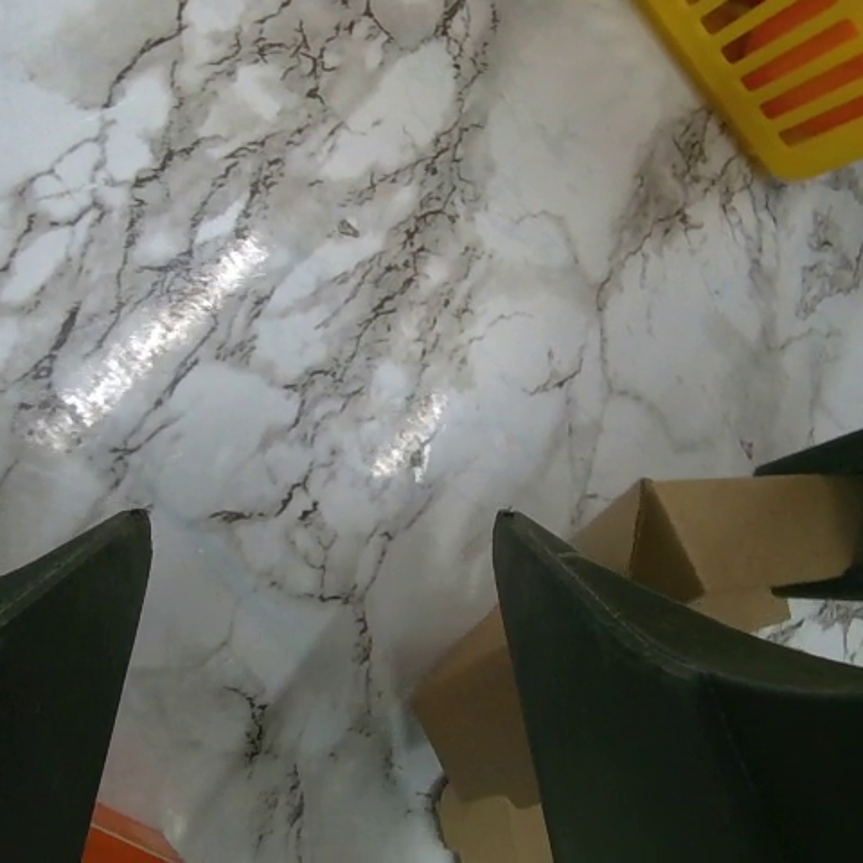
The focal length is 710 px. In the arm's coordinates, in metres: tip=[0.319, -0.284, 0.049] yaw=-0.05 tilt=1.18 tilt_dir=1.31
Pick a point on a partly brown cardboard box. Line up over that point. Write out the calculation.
Partly brown cardboard box: at (711, 543)
Where the gripper would land: (266, 544)
Gap right in the image ≈ 0.064 m
Gap up in the image ≈ -0.004 m
Image right, in the arm's axes = (cos(yaw), sin(yaw)) = (cos(-0.05), sin(-0.05)) = (0.999, -0.050)
Image up, in the arm's axes = (-sin(yaw), cos(yaw)) = (0.050, 0.999)
Move = gap right × image right + gap up × image up = 0.064 × (0.999, -0.050) + (-0.004) × (0.050, 0.999) = (0.064, -0.007) m
Goal = tip + move = (0.319, -0.284) + (0.064, -0.007) = (0.383, -0.291) m
Length of the move = √(0.064² + (-0.007)²) = 0.064 m
Lined up before the move (within 0.02 m)? 0.064 ≥ 0.02, so no
